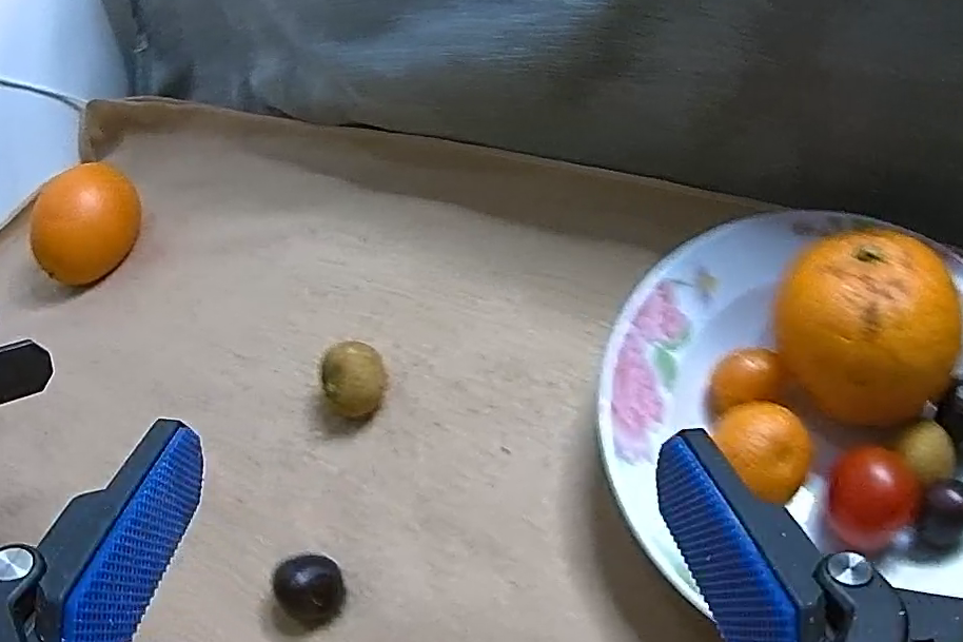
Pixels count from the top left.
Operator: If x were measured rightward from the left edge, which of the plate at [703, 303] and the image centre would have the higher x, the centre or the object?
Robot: the object
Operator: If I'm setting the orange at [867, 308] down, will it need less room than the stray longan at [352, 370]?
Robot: no
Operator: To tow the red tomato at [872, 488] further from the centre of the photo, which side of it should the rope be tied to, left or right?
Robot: right
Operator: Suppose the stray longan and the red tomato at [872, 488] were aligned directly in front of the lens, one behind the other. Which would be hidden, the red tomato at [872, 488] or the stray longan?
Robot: the stray longan
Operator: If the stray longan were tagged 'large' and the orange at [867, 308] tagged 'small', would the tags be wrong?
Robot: yes
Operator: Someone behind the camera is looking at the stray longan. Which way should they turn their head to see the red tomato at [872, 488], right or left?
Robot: right
